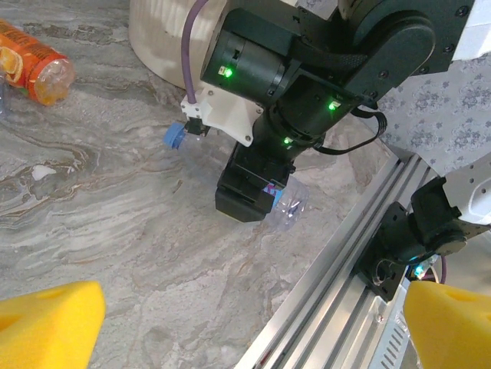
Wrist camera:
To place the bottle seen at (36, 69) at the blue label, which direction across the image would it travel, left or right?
Right.
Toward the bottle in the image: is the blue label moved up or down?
Up.
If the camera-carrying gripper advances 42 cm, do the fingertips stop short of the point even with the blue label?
No.
